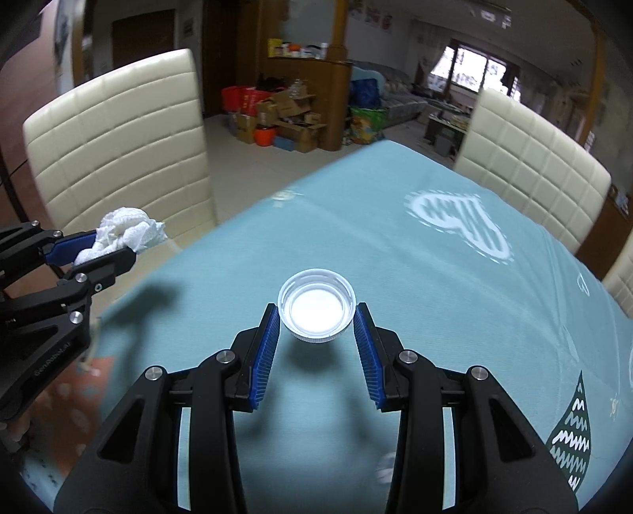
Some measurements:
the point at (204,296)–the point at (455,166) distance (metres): 0.550
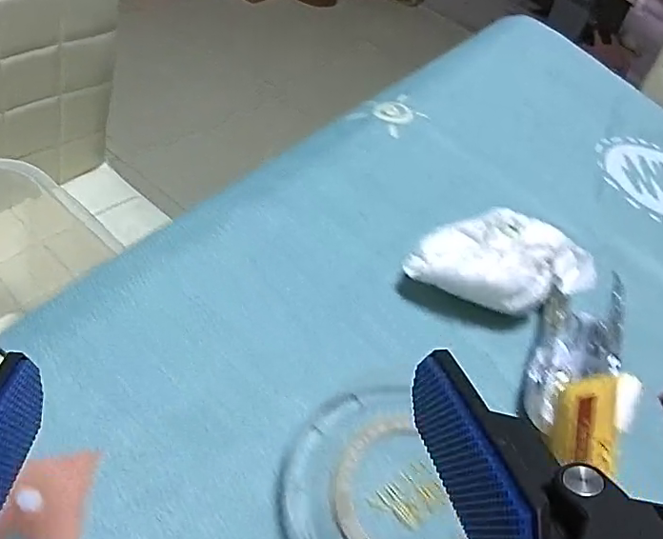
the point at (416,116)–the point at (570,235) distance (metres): 0.109
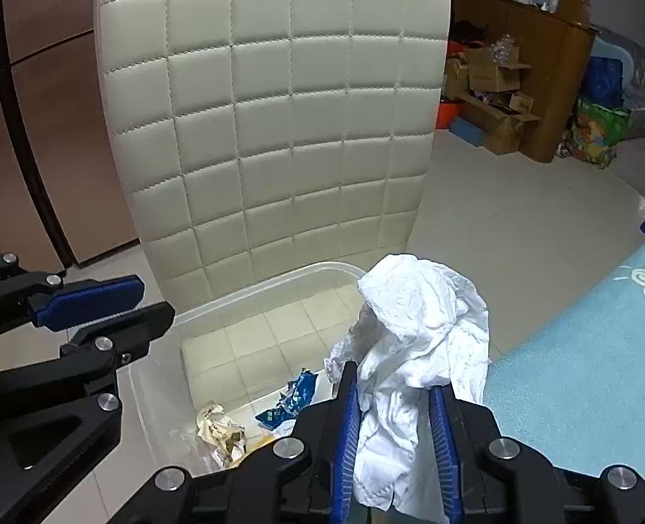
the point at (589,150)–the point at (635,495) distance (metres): 2.548
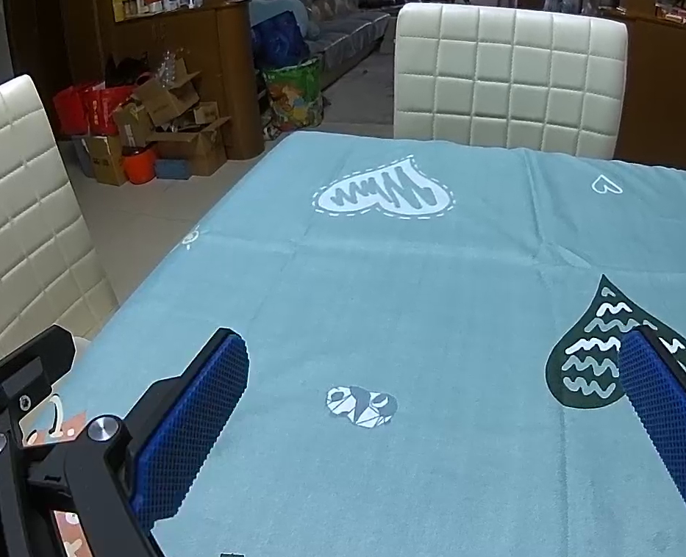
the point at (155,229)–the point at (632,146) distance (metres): 2.167
